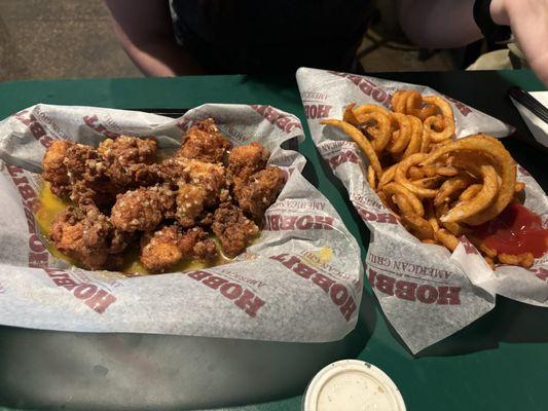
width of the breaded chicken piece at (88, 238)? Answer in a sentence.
In reality, the breaded chicken piece at (88, 238) is 0.050 meters wide.
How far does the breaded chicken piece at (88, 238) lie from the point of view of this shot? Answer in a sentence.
The estimated depth of the breaded chicken piece at (88, 238) from the camera is 0.455 meters.
